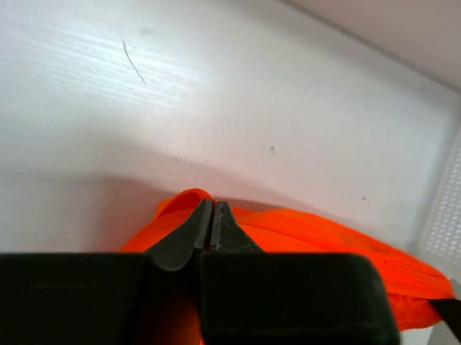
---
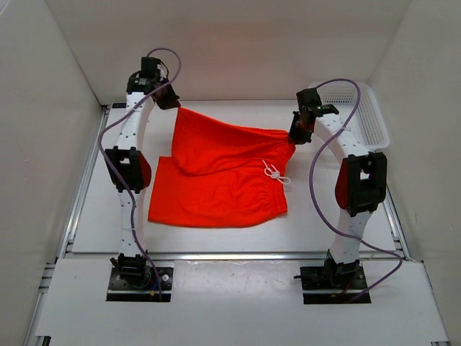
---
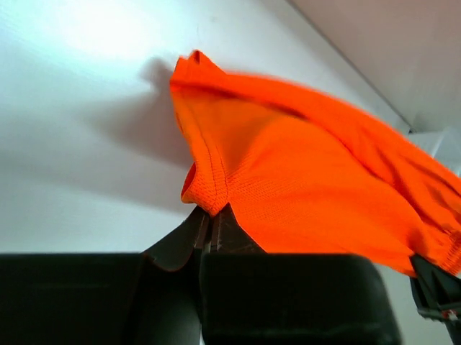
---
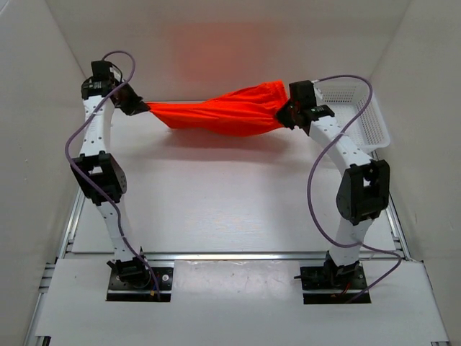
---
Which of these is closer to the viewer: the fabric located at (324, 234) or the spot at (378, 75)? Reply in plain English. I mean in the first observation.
That's the fabric located at (324, 234).
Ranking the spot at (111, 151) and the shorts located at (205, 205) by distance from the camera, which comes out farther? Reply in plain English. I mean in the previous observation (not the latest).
The more distant is the spot at (111, 151).
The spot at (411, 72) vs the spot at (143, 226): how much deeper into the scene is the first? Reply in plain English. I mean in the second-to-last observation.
Close to 0.102 meters.
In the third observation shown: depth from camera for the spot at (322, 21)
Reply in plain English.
Maybe 0.414 meters.
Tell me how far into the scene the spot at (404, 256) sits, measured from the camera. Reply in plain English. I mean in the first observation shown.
0.392 meters, roughly.
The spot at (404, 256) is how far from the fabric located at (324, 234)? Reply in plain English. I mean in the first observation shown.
Looks like 0.142 meters.
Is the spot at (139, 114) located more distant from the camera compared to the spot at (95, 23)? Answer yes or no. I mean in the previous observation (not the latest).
yes
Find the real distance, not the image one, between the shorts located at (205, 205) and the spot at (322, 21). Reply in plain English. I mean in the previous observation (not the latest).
0.403 meters or so.
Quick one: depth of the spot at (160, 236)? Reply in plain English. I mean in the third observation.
I'd estimate 0.385 meters.
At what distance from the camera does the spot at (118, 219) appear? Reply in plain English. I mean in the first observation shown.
It's 0.298 meters away.
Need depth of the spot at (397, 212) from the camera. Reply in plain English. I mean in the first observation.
0.510 meters or so.
